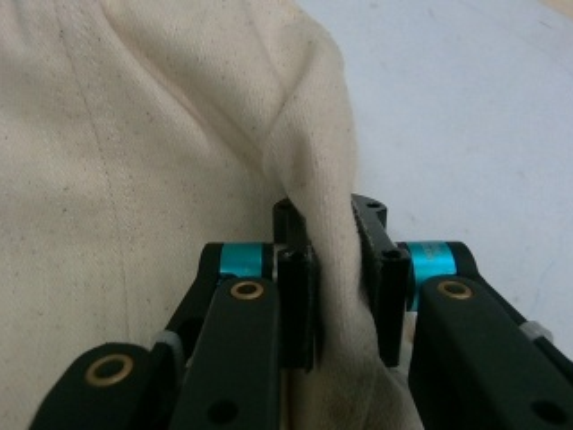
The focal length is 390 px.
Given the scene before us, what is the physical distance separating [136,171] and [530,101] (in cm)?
14.5

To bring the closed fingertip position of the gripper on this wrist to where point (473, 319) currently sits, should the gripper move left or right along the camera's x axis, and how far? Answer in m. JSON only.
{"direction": "right", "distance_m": 0.022}

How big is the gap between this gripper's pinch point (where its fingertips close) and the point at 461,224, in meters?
0.051

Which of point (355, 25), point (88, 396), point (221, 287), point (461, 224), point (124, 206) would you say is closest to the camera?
point (88, 396)

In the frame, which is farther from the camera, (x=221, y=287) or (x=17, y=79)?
(x=17, y=79)

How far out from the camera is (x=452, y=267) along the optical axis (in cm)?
8.1

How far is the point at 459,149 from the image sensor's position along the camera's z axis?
0.452 ft

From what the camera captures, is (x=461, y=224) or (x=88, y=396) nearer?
(x=88, y=396)

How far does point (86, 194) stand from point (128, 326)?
34mm

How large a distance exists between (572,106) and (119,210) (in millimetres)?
167

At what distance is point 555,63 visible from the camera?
15.7 cm

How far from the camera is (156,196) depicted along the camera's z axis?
0.100 meters

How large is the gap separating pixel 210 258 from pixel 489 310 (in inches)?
2.14

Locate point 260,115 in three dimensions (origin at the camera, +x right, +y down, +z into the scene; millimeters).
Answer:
(-7, -26, 104)

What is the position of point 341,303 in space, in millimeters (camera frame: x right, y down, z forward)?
(12, 19, 83)

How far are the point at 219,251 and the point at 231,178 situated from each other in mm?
28

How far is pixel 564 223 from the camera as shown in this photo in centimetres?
13.2

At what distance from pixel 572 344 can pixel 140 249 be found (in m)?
0.129

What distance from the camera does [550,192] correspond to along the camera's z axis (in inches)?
5.34

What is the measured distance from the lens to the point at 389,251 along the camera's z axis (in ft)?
0.268

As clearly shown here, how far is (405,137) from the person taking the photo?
0.450 ft

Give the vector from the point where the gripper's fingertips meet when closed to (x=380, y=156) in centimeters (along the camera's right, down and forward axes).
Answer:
(2.3, -2.6, 2.1)

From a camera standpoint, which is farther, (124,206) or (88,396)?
(124,206)

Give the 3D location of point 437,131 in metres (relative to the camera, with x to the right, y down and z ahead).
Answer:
(0.054, -0.030, 0.139)

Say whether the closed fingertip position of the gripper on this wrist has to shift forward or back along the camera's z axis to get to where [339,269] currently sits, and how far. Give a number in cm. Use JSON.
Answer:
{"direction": "back", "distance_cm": 2.7}

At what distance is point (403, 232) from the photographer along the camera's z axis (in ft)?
0.409

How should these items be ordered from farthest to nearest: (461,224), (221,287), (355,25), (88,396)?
(355,25) > (461,224) > (221,287) > (88,396)
